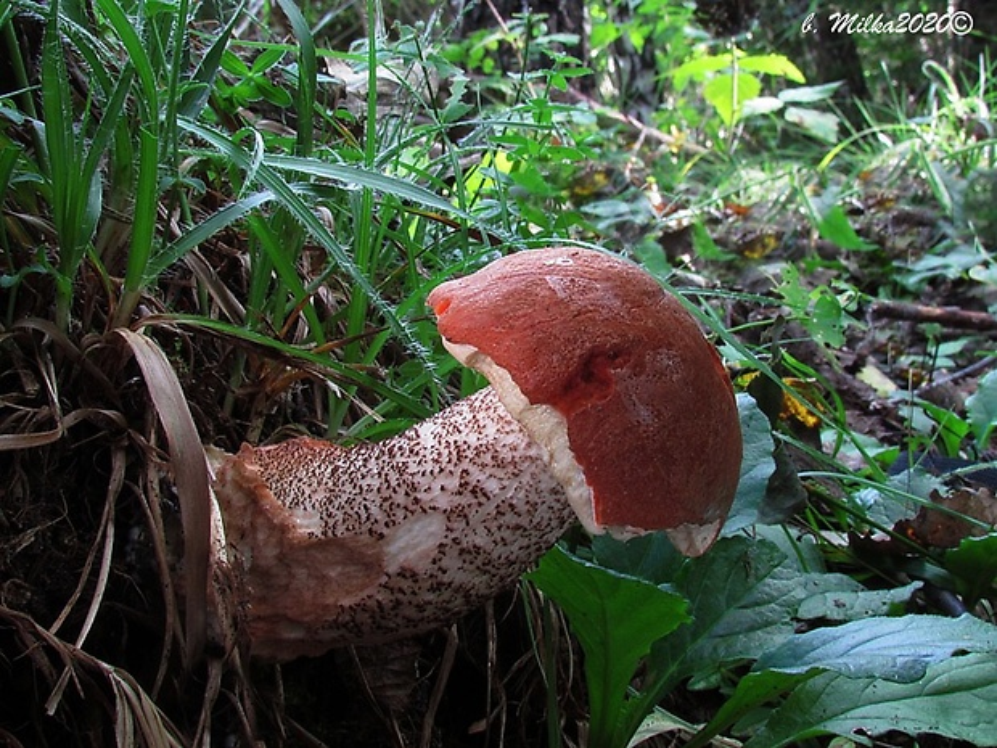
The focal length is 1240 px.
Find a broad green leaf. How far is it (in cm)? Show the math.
Pixel: (737, 607)
Endpoints: (652, 668), (796, 565)
Size in pixels = √((796 - 652)² + (668 - 565)²) = 177 px
Physical size ≈ 5.0 cm
Distance = focal length × physical size / size in pixels = 1240 × 5.0 / 177 = 35.0 cm
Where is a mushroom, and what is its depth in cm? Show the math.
Pixel: (489, 460)
Endpoints: (238, 595), (706, 345)
Size in pixels = √((706 - 238)² + (595 - 345)²) = 531 px
Physical size ≈ 13.7 cm
Distance = focal length × physical size / size in pixels = 1240 × 13.7 / 531 = 32.0 cm
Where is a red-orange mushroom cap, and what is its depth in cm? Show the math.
Pixel: (605, 386)
Endpoints: (489, 264), (724, 518)
Size in pixels = √((724 - 489)² + (518 - 264)²) = 346 px
Physical size ≈ 8.2 cm
Distance = focal length × physical size / size in pixels = 1240 × 8.2 / 346 = 29.4 cm
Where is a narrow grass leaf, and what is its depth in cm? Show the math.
Pixel: (184, 480)
Endpoints: (148, 338), (196, 660)
Size in pixels = √((196 - 148)² + (660 - 338)²) = 326 px
Physical size ≈ 8.0 cm
Distance = focal length × physical size / size in pixels = 1240 × 8.0 / 326 = 30.4 cm
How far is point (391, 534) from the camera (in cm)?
32.3
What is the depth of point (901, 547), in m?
0.43
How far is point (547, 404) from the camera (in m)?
0.29
